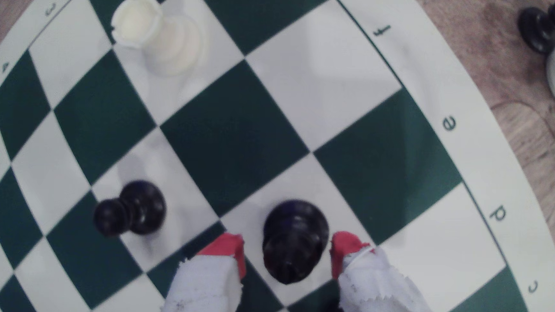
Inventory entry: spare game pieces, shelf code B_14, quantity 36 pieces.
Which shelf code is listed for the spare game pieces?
B_14
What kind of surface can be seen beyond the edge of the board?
It is a brownish surface with a wood-like look.
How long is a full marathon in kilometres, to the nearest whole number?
42 kilometres
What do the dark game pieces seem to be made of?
They seem to be made of plastic.
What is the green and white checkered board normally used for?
Playing board games
For the log: distance between the spot @ (x=293, y=241) and the black pawn @ (x=132, y=209)? Use cm. No need to be exact.
Around 6 centimeters.
